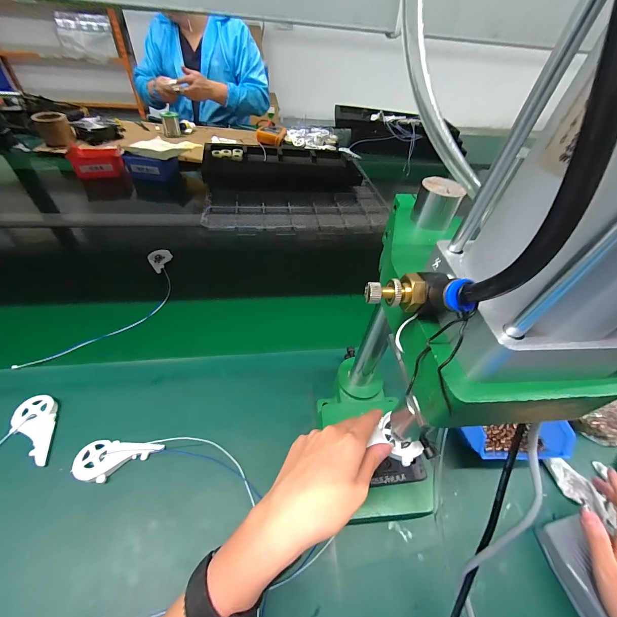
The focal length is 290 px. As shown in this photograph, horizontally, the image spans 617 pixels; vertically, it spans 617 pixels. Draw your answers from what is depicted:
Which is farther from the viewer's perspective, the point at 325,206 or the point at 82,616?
the point at 325,206

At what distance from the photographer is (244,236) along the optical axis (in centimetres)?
70.1

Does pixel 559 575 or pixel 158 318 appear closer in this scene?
pixel 559 575

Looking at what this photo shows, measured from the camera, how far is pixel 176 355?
1.786ft

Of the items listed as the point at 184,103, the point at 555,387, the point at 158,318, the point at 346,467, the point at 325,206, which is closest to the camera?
the point at 555,387

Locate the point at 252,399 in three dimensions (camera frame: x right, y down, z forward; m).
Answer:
(-0.086, 0.139, 0.434)

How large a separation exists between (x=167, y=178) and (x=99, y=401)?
70.4 centimetres

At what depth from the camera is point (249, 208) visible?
76.0 centimetres

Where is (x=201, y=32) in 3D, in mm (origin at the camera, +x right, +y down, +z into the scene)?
(-429, -1104, 1145)

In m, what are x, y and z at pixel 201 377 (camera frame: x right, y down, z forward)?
(-0.166, 0.106, 0.443)

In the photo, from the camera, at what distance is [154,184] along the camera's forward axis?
857 mm

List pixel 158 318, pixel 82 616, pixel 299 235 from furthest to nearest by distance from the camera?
pixel 299 235
pixel 158 318
pixel 82 616

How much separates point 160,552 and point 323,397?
0.825 ft

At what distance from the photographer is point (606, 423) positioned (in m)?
0.413

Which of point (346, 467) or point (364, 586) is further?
point (364, 586)

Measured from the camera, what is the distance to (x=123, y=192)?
897 millimetres

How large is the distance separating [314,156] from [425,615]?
1.083m

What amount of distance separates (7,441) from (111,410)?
0.104m

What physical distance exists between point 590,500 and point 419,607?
0.259m

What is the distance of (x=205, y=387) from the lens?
437 millimetres

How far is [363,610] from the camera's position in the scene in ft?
0.952

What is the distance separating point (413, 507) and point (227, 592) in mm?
210

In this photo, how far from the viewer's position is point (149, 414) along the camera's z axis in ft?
1.372
